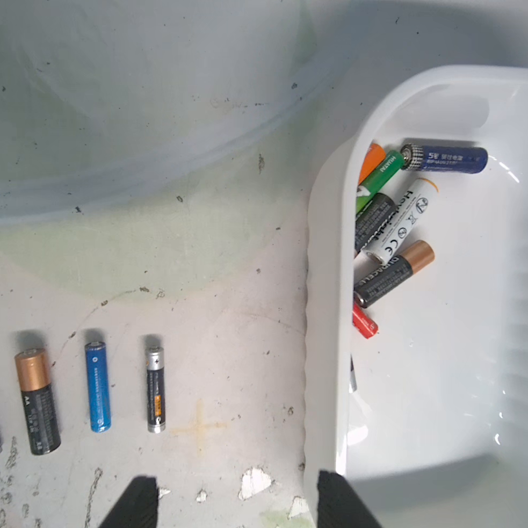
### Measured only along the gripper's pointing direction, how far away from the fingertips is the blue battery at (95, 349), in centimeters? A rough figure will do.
8 cm

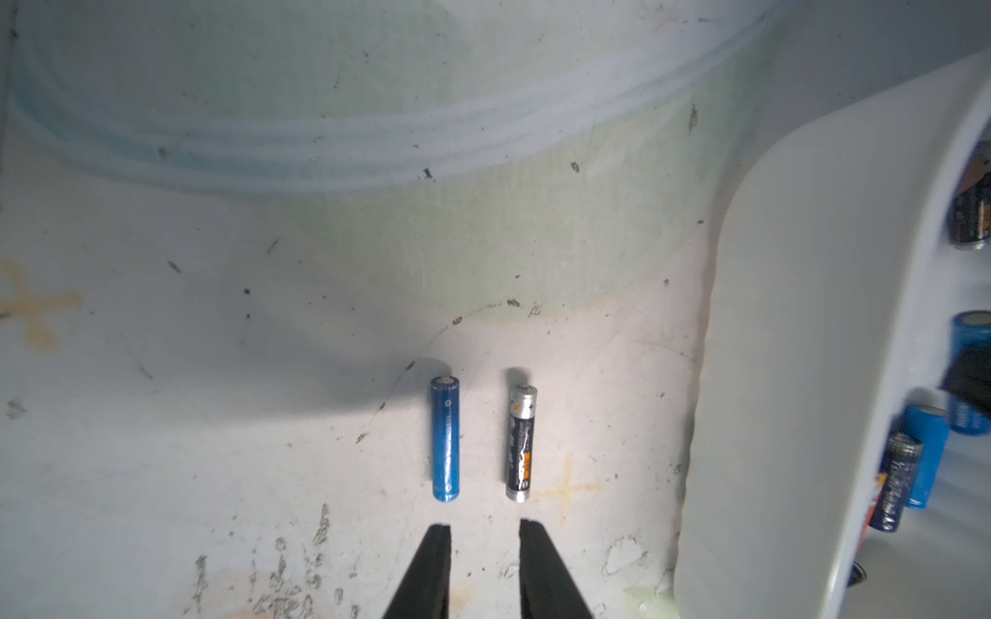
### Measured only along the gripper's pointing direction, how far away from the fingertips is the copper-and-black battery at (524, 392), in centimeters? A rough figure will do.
4 cm

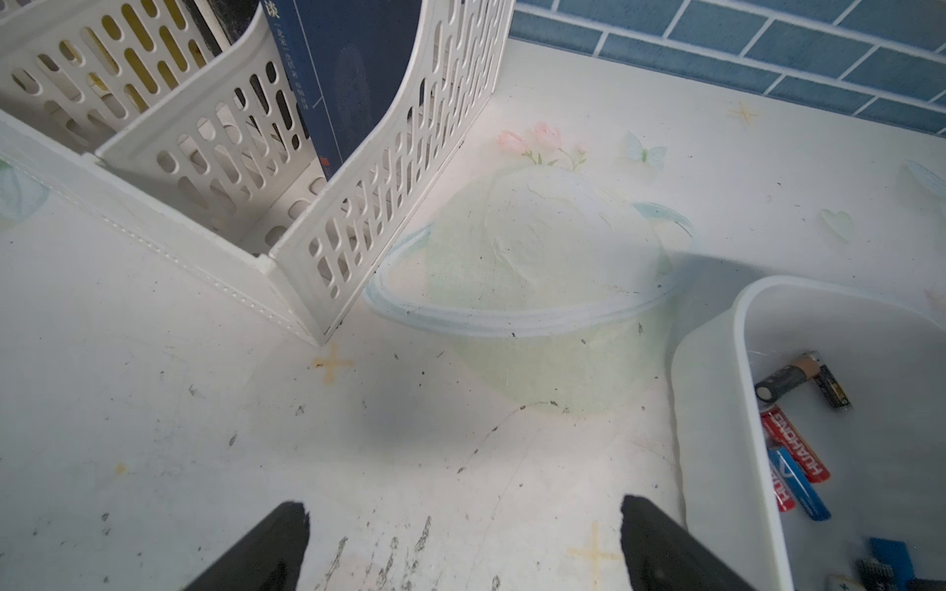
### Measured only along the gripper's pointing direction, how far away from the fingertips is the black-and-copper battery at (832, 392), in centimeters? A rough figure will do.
12 cm

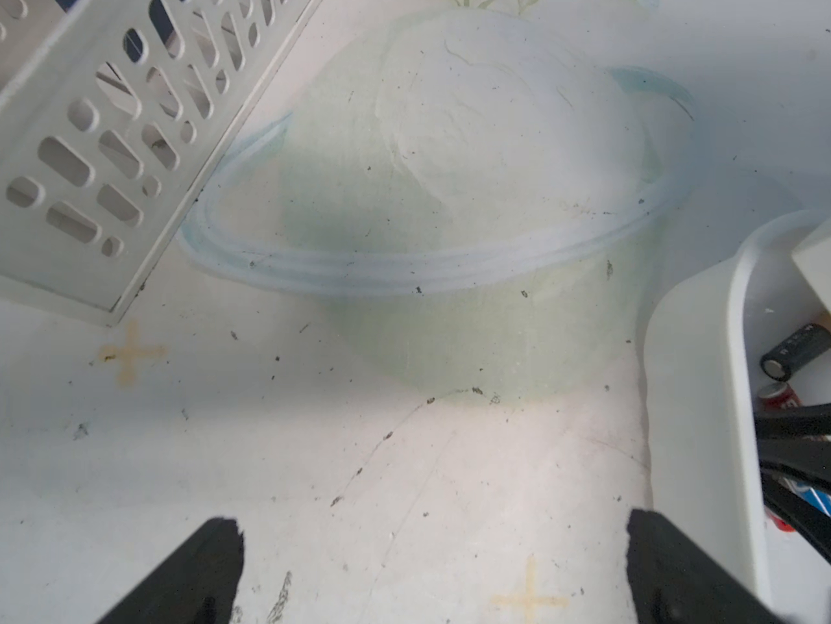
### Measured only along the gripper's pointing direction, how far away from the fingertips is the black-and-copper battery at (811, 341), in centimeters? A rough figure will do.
11 cm

